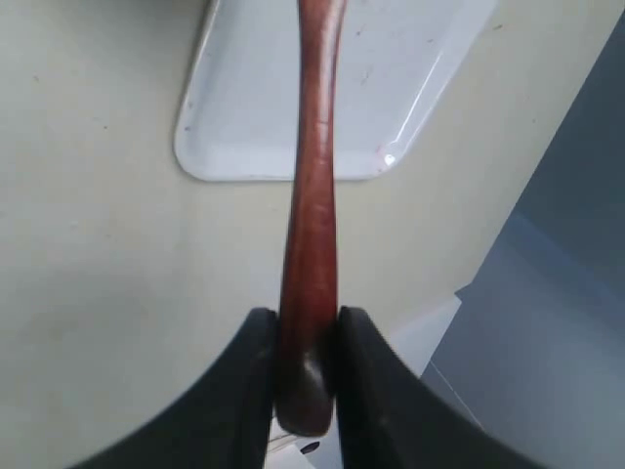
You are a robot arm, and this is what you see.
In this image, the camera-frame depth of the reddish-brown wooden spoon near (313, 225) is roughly 10.6 cm.
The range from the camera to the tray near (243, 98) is 26.5 cm.
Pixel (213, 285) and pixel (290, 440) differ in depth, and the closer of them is pixel (213, 285).
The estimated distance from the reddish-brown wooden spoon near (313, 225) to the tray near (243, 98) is 17.6 cm.
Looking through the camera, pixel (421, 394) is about 8.0 cm away.
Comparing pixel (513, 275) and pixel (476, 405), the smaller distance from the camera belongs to pixel (513, 275).
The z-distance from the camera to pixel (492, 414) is 136.3 cm.
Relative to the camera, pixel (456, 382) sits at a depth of 148.0 cm.
